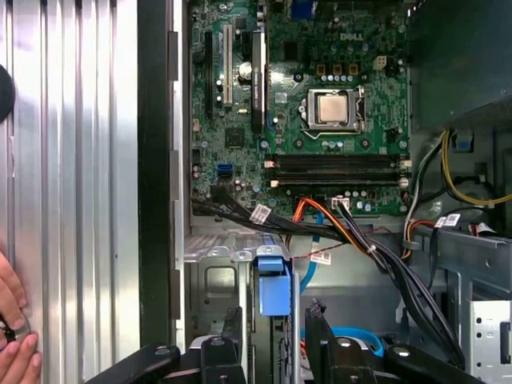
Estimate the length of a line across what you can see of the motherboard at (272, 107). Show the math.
Physical span ≈ 24.2 cm
Edge pixels: (192, 107), (407, 107)
Apparent span = 407 - 192 = 215 px
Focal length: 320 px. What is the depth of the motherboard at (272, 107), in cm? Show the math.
Depth = focal length × physical span / apparent span = 320 × 24.2 / 215 = 36.0 cm
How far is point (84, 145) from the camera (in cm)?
36.7
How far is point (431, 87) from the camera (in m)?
0.325
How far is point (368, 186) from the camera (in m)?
0.354
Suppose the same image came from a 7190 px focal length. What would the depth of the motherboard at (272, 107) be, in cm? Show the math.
Depth = focal length × physical span / apparent span = 7190 × 24.2 / 215 = 809.3 cm
